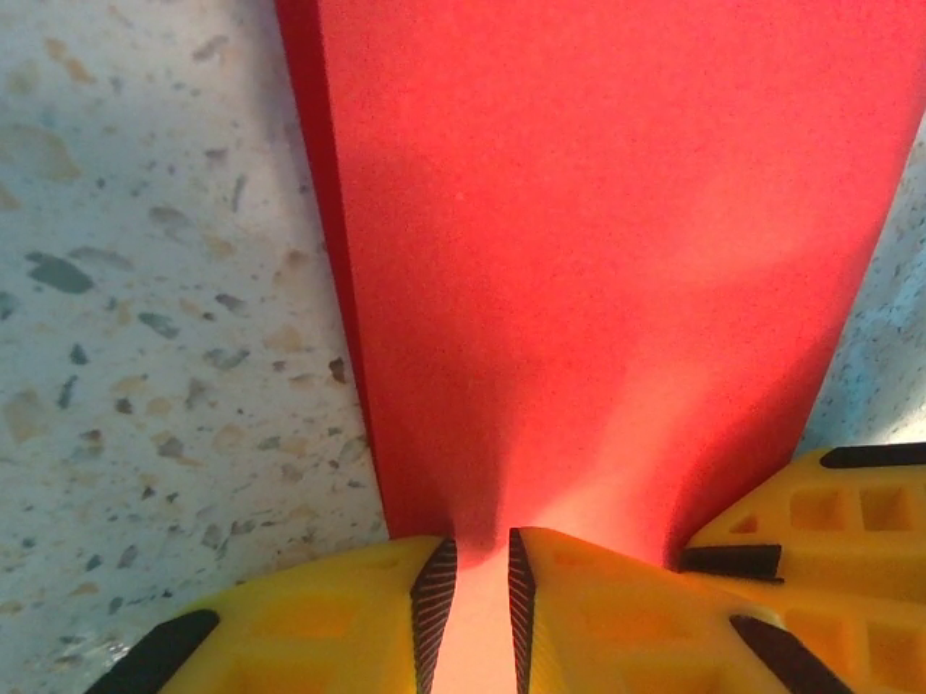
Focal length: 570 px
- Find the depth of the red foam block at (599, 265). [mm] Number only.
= 82
